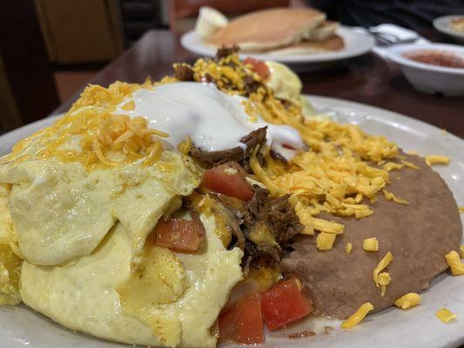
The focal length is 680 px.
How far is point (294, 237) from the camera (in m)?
0.473
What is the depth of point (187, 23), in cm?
109.2
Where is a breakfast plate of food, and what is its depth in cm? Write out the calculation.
Pixel: (278, 38)
Endpoints: (185, 33), (373, 42)
Span in pixels = √((373 − 185)² + (42 − 33)²) = 188 px
Physical span ≈ 22.8 cm
Distance from the camera = focal length × physical span / span in pixels = 680 × 22.8 / 188 = 82.5 cm
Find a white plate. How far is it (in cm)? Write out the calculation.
Pixel: (344, 32)
Endpoints: (182, 44), (370, 48)
Span in pixels = √((370 − 182)² + (48 − 44)²) = 188 px
Physical span ≈ 23.2 cm
Distance from the camera = focal length × physical span / span in pixels = 680 × 23.2 / 188 = 83.9 cm
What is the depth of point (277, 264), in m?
0.466
